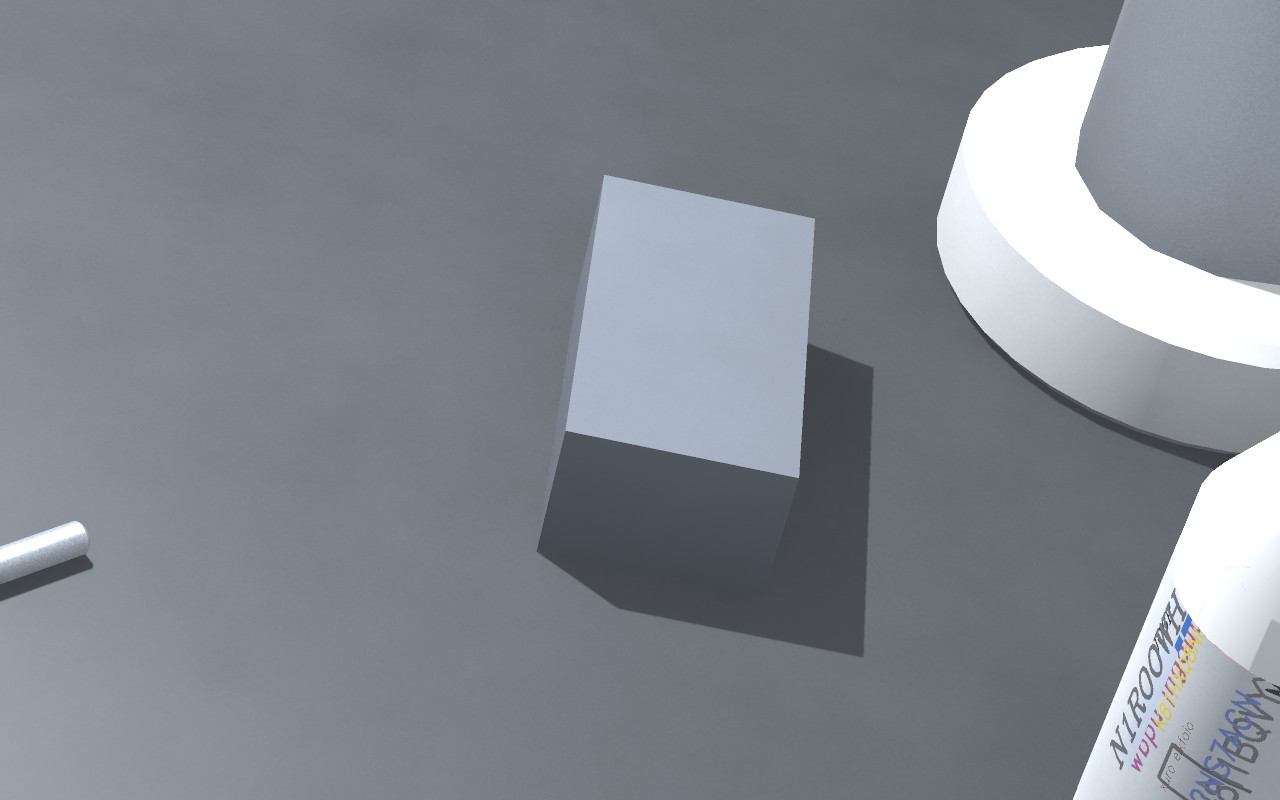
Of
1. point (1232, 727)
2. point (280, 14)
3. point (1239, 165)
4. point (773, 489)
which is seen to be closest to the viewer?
point (1232, 727)

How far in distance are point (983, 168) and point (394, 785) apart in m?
0.247

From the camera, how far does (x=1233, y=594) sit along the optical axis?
0.606 meters

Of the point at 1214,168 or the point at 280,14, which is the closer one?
the point at 1214,168

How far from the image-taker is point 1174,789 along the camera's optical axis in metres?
0.634

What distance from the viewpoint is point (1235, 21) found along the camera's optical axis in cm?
75.5

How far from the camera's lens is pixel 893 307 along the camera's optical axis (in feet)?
2.682

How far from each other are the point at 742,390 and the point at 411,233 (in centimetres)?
12.0

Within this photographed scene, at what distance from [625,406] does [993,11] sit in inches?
10.91

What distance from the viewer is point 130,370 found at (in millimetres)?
741

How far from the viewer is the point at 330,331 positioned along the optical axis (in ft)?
2.513

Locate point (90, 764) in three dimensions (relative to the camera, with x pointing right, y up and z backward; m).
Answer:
(-0.110, -0.073, -0.646)

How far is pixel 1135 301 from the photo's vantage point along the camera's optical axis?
0.779m

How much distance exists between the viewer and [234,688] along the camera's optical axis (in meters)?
0.670

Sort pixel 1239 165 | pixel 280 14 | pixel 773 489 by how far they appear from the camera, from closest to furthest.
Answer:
pixel 773 489, pixel 1239 165, pixel 280 14

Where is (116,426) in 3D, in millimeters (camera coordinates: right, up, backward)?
(-118, -6, -725)

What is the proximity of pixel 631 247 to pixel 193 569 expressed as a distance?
13.2cm

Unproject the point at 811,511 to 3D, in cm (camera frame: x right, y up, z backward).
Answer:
(4.0, -2.6, -75.0)

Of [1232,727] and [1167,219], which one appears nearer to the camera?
[1232,727]

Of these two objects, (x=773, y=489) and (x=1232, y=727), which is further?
(x=773, y=489)

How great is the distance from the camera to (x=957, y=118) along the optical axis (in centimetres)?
89.0

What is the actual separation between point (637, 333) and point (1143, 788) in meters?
0.163

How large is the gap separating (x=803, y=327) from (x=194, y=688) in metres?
0.168
